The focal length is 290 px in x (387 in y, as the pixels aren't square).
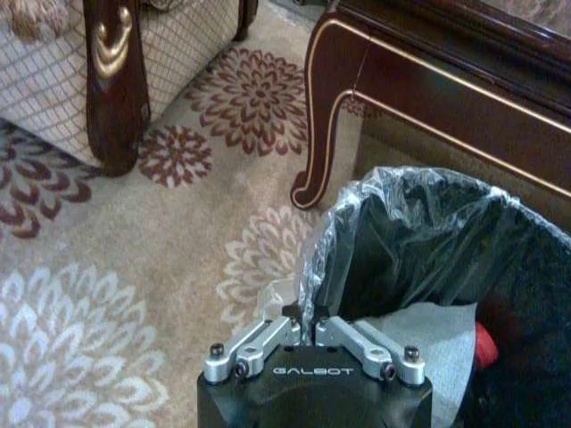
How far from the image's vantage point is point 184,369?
56.9 centimetres

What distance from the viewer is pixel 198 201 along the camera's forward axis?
31.37 inches

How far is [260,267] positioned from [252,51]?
86.8 centimetres

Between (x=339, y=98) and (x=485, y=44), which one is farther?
(x=339, y=98)

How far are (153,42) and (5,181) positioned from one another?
0.438 metres

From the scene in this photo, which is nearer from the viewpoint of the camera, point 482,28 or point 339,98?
point 482,28

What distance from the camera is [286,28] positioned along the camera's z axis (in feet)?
4.910

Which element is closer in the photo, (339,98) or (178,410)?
(178,410)

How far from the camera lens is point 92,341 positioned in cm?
55.7

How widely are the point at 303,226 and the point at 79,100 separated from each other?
0.574 metres

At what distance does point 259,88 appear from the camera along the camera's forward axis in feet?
3.772

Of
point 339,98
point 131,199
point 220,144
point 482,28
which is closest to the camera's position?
point 482,28

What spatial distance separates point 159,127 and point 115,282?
16.87 inches

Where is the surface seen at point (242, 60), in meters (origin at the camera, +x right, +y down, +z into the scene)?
(-0.206, -0.495, 1.237)

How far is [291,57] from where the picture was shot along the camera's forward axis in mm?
1344

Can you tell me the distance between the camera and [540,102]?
548 millimetres

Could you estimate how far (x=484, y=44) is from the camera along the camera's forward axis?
52.2 cm

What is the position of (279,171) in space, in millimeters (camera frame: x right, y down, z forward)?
(-34, -103, 931)

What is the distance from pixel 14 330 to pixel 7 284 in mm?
86

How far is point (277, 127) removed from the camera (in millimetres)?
1043

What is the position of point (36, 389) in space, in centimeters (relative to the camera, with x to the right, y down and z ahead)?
(-44.5, 23.1, 50.0)

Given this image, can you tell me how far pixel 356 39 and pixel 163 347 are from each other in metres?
0.612

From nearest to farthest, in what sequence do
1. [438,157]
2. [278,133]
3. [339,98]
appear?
[339,98] < [278,133] < [438,157]
